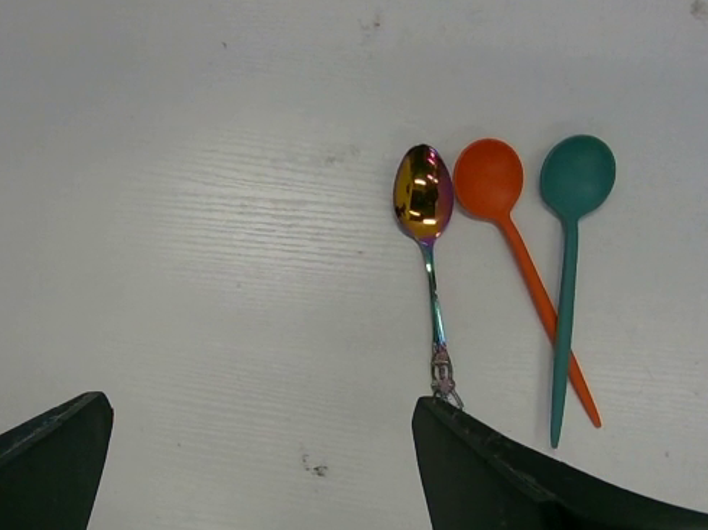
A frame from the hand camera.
**If the aim is to nudge the teal spoon at (578, 171) so it ends up further from the iridescent spoon at (424, 192), should the gripper contact the teal spoon at (578, 171) on its left or right side from the camera's perspective?**
Left.

**If a vertical line through the gripper splits the frame and I delete the piece holding the teal spoon at (578, 171), is it the right or left piece that gets deleted?**
Right.

**Poking the orange spoon at (487, 168) so it moves toward the image's vertical centre line: left or right side?**
Right.

